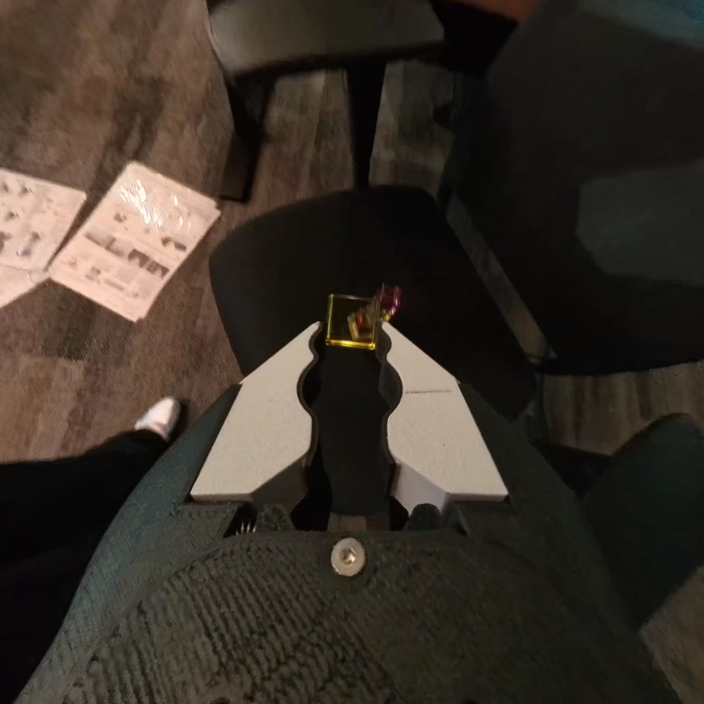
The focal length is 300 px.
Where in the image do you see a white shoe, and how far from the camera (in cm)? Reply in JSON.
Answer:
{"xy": [160, 415], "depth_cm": 77.9}

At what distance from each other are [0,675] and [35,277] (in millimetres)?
1000

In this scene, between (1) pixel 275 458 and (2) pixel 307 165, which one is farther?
(2) pixel 307 165

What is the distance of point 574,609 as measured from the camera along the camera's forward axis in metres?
0.05

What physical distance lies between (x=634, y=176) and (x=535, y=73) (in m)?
0.18

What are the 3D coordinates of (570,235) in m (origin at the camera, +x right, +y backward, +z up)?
(0.303, -0.409, 0.161)

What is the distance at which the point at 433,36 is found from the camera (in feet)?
1.03

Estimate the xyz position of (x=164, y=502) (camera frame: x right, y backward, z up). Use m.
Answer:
(-0.039, -0.062, -0.032)

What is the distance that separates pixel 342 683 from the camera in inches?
1.50

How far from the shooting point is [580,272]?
0.42m

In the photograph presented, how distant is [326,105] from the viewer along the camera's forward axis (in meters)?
1.12

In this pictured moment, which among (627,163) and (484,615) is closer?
(484,615)

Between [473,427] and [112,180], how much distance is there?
1280mm

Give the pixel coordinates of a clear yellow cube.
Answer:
(344,323)

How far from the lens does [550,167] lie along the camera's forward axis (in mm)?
397

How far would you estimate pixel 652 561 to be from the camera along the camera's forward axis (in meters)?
0.23

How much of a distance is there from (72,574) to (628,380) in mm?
1546

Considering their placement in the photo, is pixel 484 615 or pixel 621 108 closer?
pixel 484 615

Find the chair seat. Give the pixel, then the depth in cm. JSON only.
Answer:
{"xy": [289, 266], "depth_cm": 48.2}

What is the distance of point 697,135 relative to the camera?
0.30 metres

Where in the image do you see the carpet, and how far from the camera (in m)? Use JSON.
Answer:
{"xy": [95, 95], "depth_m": 0.972}
